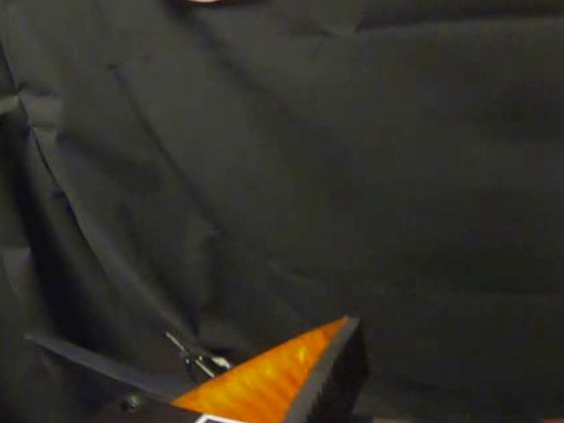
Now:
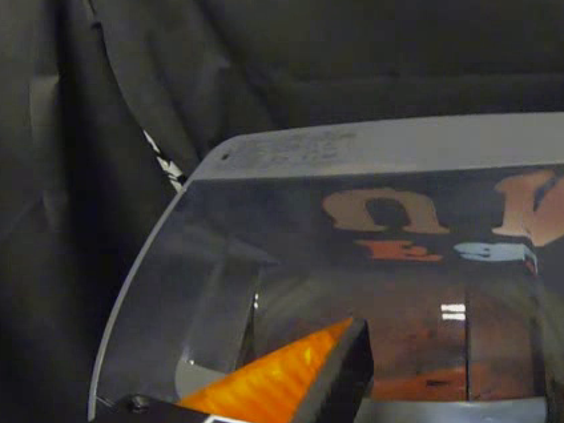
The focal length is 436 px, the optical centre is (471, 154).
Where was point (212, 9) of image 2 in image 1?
[186, 183]
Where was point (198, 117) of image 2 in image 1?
[187, 286]
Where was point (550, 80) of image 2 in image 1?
out of view
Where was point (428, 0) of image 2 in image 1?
[447, 218]
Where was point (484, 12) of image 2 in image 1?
[516, 235]
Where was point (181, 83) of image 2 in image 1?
[164, 254]
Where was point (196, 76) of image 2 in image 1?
[179, 247]
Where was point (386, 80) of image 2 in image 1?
[396, 288]
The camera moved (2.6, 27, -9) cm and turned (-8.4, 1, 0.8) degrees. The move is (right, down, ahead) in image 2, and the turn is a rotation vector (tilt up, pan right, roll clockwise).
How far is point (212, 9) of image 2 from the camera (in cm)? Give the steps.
Match in image 1: (186, 183)
Lens distortion: too large to triangulate
Depth ≈ 63.7 cm
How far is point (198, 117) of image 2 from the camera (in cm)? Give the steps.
Match in image 1: (187, 286)
Lens distortion: too large to triangulate
Depth ≈ 74.2 cm
